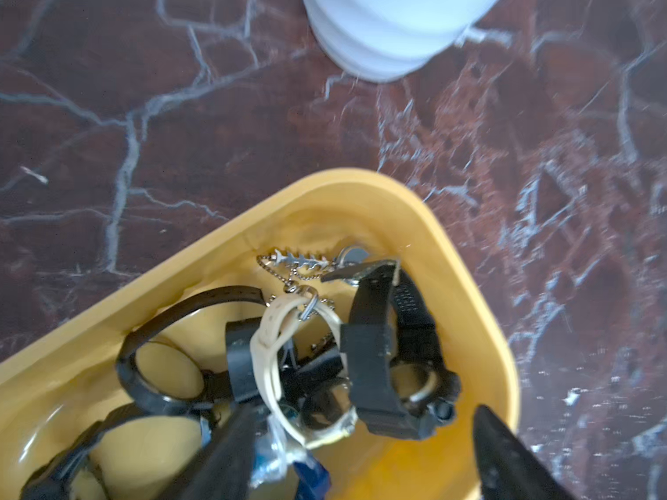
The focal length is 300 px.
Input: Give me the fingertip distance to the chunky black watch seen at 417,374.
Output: 8.0 centimeters, roughly.
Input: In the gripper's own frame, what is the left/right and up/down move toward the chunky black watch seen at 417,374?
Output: Move the gripper 2.9 centimeters right and 4.5 centimeters down.
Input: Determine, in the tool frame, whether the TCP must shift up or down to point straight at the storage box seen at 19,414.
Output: To aim directly at the storage box seen at 19,414, the end effector must shift, in its own frame, down.
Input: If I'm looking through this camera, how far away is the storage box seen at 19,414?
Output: Approximately 13.3 centimeters.
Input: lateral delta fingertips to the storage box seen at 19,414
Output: 15.7 centimeters left or so.
